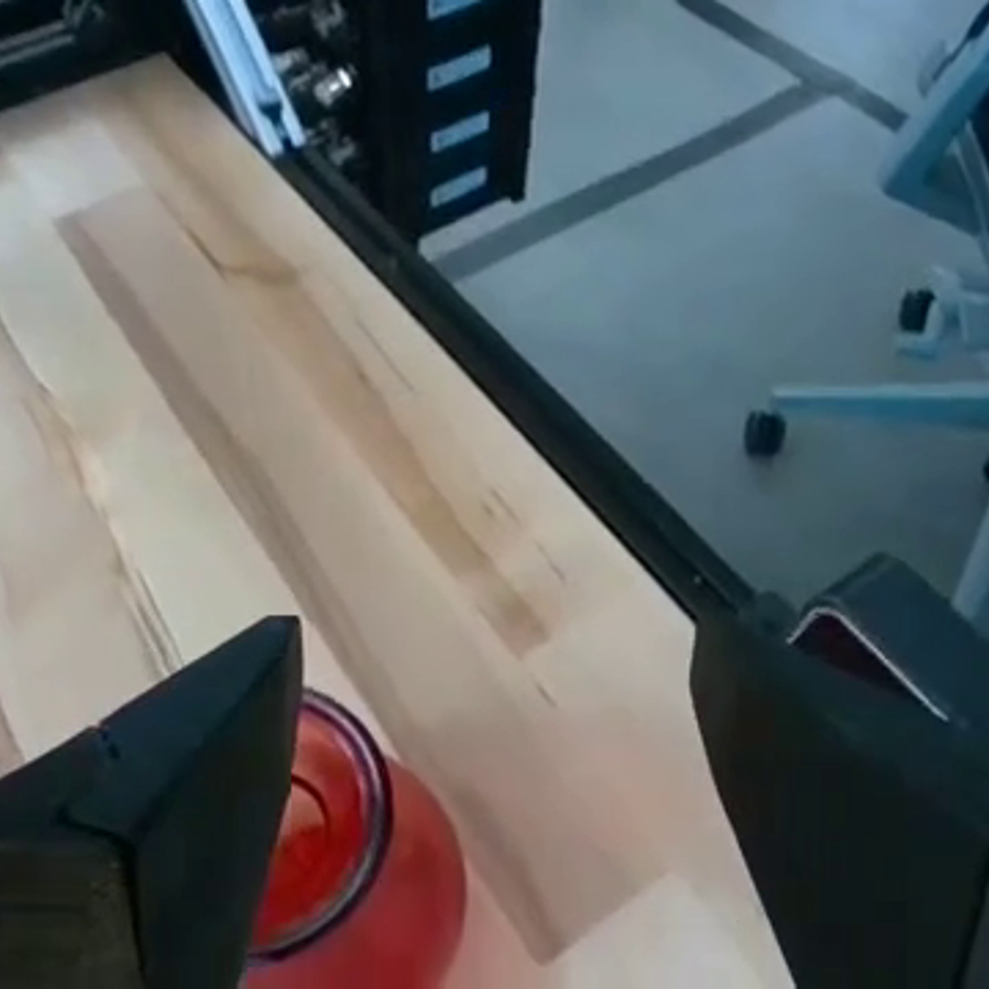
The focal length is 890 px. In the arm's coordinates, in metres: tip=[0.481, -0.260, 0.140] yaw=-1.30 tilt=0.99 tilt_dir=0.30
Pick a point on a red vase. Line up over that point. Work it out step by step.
Red vase: pixel (342, 839)
Where the gripper would land: (499, 921)
Error right in the image ≈ -0.026 m
Error up in the image ≈ -0.007 m, ignoring height (the point only appears above the landing spot because of the viewpoint)
Image right, in the arm's axes = (cos(yaw), sin(yaw)) = (cos(-1.30), sin(-1.30)) = (0.267, -0.964)
Image up, in the arm's axes = (-sin(yaw), cos(yaw)) = (0.964, 0.267)
Move = error right × image right + error up × image up = -0.026 × (0.267, -0.964) + (-0.007) × (0.964, 0.267) = (-0.014, 0.023) m
New position = tip + move = (0.481, -0.260) + (-0.014, 0.023) = (0.467, -0.237) m
Distance to move = √((-0.014)² + 0.023²) = 0.027 m
Lined up before the move (within 0.02 m)? 0.027 ≥ 0.02, so no
